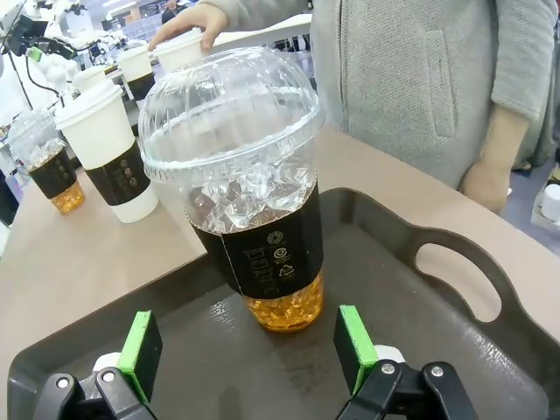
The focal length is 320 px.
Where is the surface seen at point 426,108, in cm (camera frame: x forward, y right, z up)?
(39.2, 20.3, 15.2)

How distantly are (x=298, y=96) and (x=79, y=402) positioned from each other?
14.3cm

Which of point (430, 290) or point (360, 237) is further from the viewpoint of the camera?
point (360, 237)

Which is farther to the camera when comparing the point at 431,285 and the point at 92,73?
the point at 92,73

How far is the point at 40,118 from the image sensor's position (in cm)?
36.1

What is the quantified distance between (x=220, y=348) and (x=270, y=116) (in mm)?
175

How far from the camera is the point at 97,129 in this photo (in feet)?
0.961

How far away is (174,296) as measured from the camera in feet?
0.843

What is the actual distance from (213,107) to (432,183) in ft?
0.908

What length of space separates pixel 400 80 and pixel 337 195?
224 mm

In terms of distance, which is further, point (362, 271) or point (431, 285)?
point (362, 271)

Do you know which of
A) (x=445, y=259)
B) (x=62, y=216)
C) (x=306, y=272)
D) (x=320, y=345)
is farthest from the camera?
(x=62, y=216)

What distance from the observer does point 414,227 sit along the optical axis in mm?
242

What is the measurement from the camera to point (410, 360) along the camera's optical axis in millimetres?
187

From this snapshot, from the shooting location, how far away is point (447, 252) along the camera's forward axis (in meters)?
0.239

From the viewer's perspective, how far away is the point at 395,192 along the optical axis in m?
0.321

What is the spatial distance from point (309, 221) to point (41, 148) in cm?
44.1

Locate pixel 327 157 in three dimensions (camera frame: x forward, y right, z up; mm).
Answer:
(400, 60, 79)

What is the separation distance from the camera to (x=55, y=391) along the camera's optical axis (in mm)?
68

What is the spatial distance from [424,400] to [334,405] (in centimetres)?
10.2

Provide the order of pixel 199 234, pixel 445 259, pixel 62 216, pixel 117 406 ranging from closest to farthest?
1. pixel 117 406
2. pixel 199 234
3. pixel 445 259
4. pixel 62 216

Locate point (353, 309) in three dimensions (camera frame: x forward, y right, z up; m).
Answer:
(0.142, 0.034, -0.043)

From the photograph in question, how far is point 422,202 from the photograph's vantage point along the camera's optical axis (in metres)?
0.301
